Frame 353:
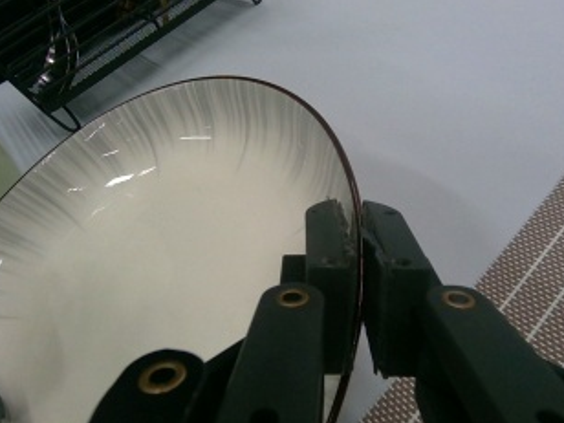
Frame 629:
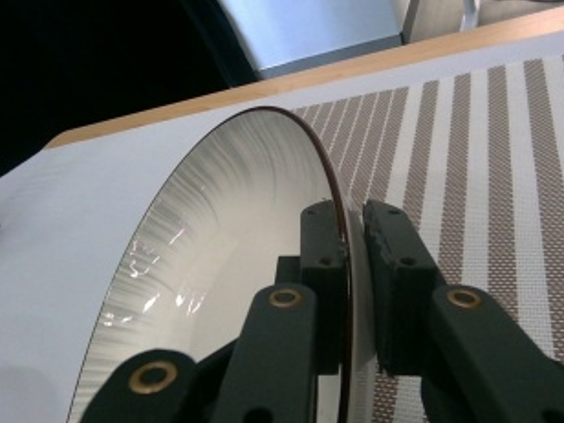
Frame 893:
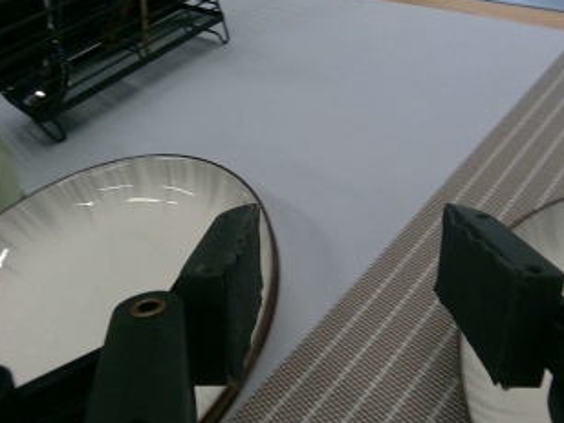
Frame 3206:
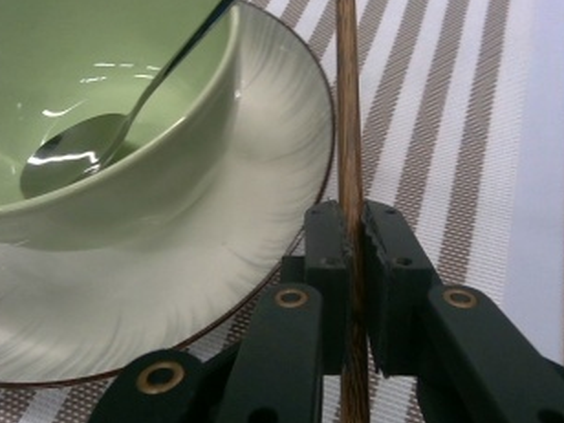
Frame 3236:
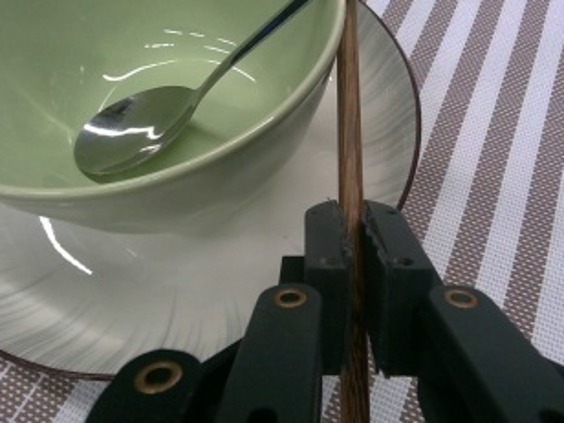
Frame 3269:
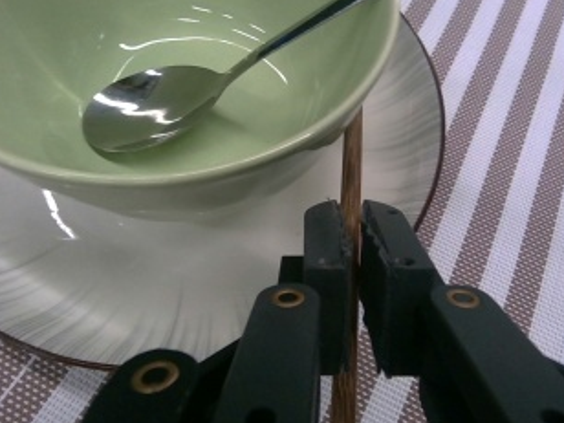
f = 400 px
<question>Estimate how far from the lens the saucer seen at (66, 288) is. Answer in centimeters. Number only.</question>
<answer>12.6</answer>
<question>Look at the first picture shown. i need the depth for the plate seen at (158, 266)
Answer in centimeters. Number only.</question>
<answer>17.7</answer>
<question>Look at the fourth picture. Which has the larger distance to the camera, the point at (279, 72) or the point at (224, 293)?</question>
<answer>point at (279, 72)</answer>
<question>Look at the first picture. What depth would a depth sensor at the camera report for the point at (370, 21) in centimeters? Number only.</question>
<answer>28.8</answer>
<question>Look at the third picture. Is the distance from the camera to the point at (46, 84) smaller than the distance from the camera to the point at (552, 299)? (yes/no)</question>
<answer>No</answer>
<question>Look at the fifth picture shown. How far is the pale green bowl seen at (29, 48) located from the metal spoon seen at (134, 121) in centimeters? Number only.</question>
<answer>4.3</answer>
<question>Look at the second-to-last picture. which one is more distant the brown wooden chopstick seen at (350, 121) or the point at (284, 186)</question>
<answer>point at (284, 186)</answer>
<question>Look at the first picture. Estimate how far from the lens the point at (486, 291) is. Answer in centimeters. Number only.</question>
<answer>14.5</answer>
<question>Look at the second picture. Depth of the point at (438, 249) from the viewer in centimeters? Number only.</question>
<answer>19.1</answer>
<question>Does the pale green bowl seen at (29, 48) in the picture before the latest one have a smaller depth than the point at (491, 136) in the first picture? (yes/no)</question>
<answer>Yes</answer>
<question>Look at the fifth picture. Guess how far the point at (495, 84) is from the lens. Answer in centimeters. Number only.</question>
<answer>18.0</answer>
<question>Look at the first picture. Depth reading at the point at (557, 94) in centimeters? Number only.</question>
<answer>19.2</answer>
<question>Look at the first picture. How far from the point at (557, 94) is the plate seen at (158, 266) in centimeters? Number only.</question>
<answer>21.2</answer>
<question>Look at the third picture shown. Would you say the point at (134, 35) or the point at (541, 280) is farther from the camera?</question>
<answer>point at (134, 35)</answer>
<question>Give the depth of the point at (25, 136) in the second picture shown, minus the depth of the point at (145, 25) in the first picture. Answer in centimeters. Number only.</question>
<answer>99.5</answer>
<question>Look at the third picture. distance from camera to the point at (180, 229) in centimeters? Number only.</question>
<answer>23.3</answer>
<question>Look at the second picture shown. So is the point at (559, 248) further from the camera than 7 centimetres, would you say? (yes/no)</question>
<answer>Yes</answer>
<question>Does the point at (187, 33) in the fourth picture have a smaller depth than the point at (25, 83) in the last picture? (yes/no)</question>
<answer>No</answer>
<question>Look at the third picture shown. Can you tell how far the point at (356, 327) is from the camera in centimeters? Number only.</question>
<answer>18.4</answer>
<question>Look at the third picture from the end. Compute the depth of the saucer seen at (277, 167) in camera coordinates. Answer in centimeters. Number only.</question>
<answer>17.0</answer>
